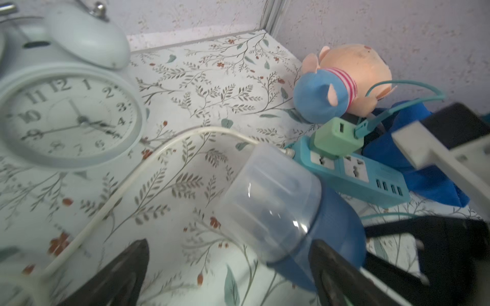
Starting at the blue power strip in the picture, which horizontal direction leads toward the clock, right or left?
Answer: left
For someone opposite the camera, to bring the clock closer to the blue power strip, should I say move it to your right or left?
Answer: left
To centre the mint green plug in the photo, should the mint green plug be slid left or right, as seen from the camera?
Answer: left
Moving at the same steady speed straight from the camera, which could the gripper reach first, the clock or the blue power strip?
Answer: the clock
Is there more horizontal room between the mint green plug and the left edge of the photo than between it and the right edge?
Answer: yes
